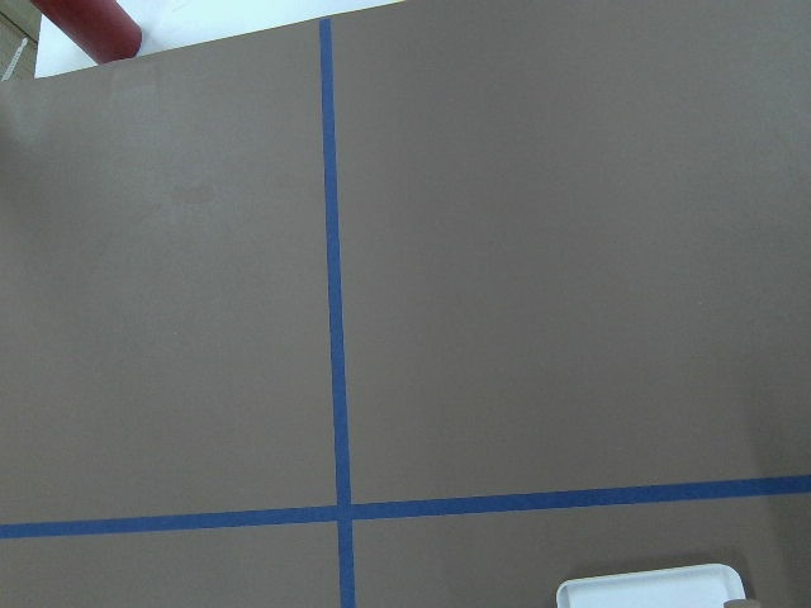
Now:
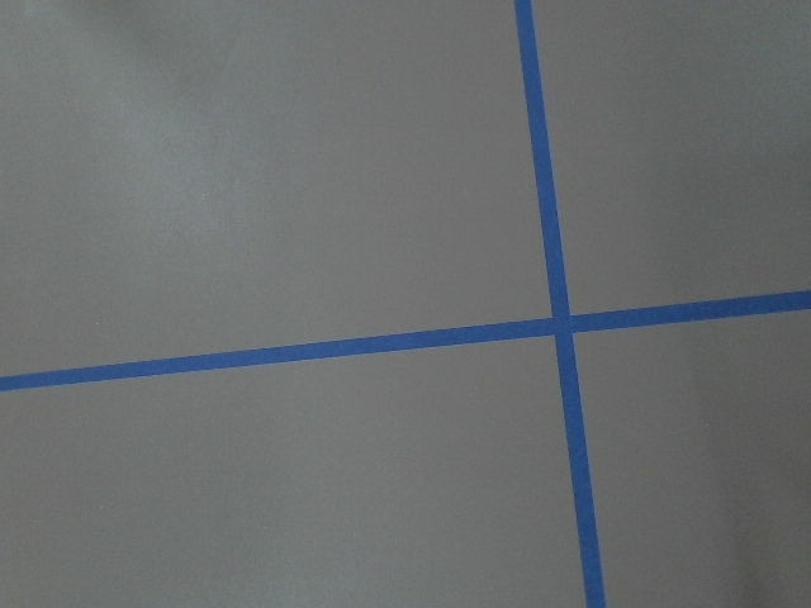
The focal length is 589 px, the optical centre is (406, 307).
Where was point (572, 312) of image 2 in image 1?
[352, 502]
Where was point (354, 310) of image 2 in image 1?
[179, 490]
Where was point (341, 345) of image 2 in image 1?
[166, 520]
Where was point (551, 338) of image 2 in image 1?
[335, 524]
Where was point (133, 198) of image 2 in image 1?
[10, 378]
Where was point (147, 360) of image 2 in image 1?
[5, 524]
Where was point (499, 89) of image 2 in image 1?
[309, 308]
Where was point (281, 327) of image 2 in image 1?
[119, 501]
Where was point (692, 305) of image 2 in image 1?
[444, 501]
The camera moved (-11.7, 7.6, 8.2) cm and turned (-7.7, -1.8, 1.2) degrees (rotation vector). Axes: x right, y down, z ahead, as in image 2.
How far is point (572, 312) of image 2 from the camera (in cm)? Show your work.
Match in image 1: (352, 502)
Lens distortion: small
Without the rotation = (352, 502) rotated by (7.7, 1.8, -1.2) degrees = (375, 418)
Shift in x = 375 - 572 = -197 px
Pixels from centre = 375 - 406 = -31 px
Depth = (focal length · move right - pixels from centre · move ahead) / shift = (589 · (-11.7) - (-31) · 8.2) / (-197) = (-6891.3 - (-254.2)) / (-197) = -6637.1 / (-197) = 33.7 cm
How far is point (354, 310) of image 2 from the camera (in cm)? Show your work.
Match in image 1: (179, 490)
Lens distortion: small
Without the rotation = (179, 490) rotated by (7.7, 1.8, -1.2) degrees = (210, 409)
Shift in x = 210 - 354 = -144 px
Pixels from centre = 210 - 406 = -196 px
Depth = (focal length · move right - pixels from centre · move ahead) / shift = (589 · (-11.7) - (-196) · 8.2) / (-144) = (-6891.3 - (-1607.2)) / (-144) = -5284.1 / (-144) = 36.7 cm
